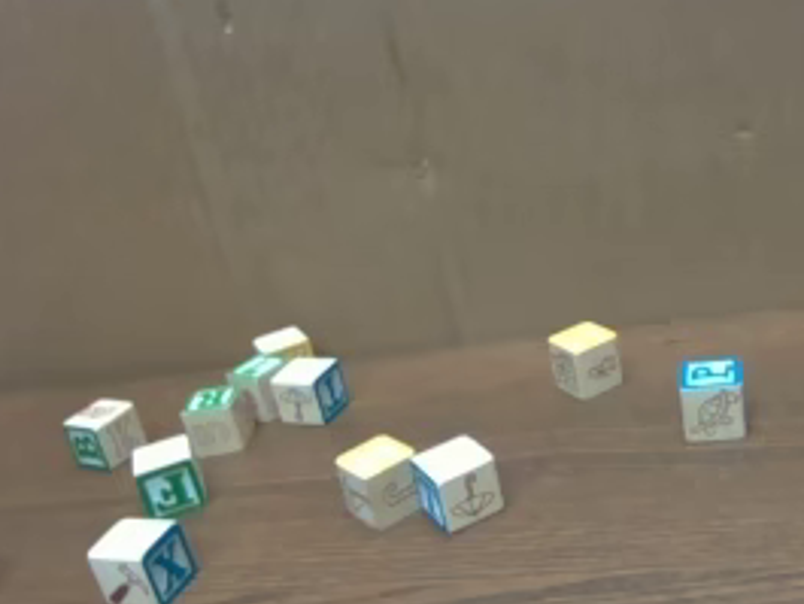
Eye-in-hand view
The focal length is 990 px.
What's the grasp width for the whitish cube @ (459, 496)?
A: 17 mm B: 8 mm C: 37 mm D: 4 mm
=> C: 37 mm
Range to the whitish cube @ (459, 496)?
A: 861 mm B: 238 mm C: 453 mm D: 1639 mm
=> C: 453 mm
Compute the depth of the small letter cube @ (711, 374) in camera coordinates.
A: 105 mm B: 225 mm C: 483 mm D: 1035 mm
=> C: 483 mm
